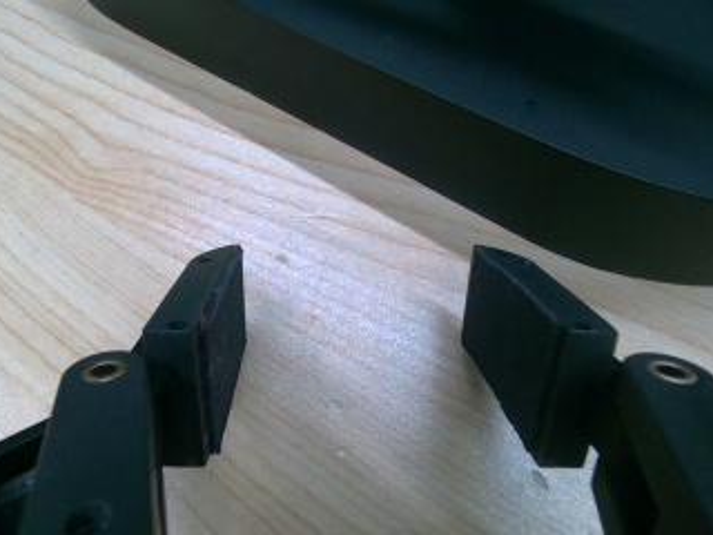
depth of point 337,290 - 4.5 inches
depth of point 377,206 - 5.0 inches
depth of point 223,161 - 5.2 inches
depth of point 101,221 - 4.7 inches
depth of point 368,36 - 6.2 inches
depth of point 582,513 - 3.7 inches
